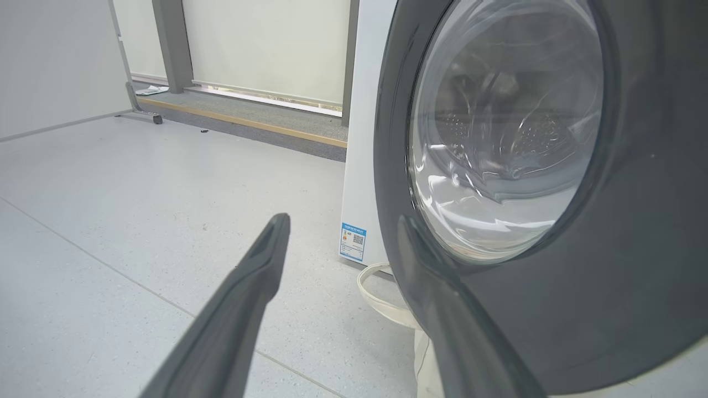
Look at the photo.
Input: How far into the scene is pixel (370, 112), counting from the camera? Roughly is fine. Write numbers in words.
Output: Fifty-three centimetres.
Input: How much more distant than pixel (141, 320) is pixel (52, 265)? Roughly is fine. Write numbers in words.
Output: Twelve centimetres.
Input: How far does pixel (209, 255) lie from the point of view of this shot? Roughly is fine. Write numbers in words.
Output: Eighty-two centimetres.
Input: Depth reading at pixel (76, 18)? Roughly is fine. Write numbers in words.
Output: One hundred forty-five centimetres.
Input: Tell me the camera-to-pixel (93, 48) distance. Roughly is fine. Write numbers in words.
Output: One hundred fifty-seven centimetres.
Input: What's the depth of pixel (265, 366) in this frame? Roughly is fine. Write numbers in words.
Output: Fifty-five centimetres.
